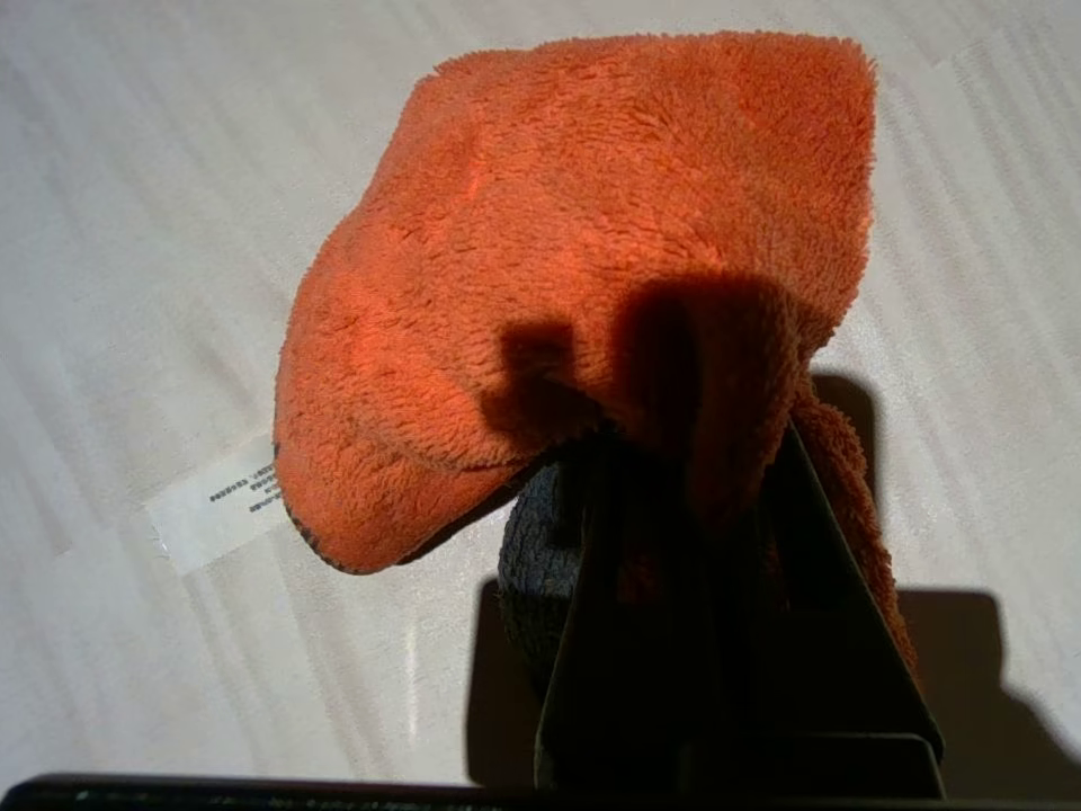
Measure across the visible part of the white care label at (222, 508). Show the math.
True size ~ 2.2 cm
Opposite edges: (202, 468), (243, 547)
Apparent size = sqrt((243 - 202)**2 + (547 - 468)**2) = 89 px
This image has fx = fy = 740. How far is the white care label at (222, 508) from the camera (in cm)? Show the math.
Distance from the camera = focal length * true size / apparent size = 740 * 2.2 / 89 = 18.3 cm
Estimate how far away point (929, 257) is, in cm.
17.4
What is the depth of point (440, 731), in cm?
17.0
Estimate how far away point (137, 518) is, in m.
0.175
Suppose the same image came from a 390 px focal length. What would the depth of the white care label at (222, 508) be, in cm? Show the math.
Distance from the camera = focal length * true size / apparent size = 390 * 2.2 / 89 = 9.6 cm
